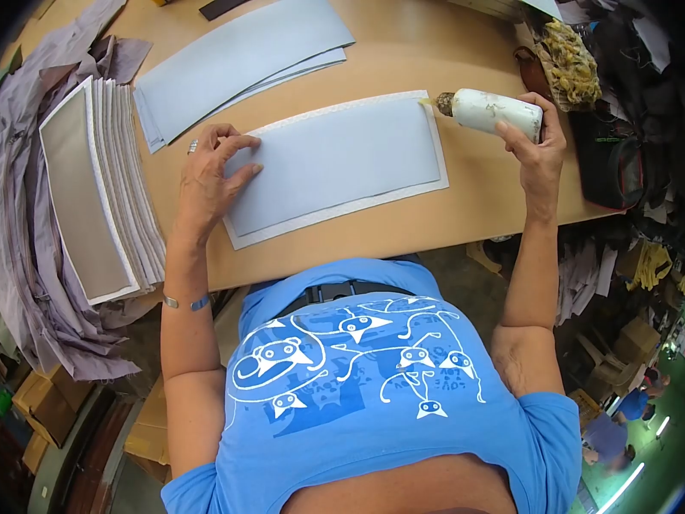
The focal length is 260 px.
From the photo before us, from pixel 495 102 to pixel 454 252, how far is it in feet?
3.521

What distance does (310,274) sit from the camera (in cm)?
30.3

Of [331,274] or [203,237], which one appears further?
[331,274]

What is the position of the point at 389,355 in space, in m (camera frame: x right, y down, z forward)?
(0.036, 0.075, 0.187)

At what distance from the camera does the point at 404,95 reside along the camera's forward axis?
0.267 meters

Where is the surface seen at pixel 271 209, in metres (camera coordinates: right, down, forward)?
(-0.084, -0.056, 0.300)

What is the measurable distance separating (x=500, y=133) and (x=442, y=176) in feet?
0.366

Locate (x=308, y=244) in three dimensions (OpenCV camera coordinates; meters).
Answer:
(-0.041, -0.016, 0.321)

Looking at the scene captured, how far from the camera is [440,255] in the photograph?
1209mm

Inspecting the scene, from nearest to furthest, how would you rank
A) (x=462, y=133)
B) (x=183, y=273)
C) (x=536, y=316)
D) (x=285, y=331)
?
(x=285, y=331) → (x=183, y=273) → (x=536, y=316) → (x=462, y=133)

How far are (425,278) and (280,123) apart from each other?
0.891ft

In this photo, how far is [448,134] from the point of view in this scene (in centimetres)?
28.6

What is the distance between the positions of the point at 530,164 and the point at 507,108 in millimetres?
59

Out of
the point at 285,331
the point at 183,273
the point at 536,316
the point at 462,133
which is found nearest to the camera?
the point at 285,331

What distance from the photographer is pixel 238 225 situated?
0.303 m

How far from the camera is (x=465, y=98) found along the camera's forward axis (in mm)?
211

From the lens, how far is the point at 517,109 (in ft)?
0.587

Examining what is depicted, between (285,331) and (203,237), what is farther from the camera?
(203,237)

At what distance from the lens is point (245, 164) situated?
10.68 inches

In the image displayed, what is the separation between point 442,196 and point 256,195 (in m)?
0.232

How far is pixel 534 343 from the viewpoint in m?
0.227

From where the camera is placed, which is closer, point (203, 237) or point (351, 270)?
point (203, 237)

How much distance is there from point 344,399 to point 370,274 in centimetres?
15.8
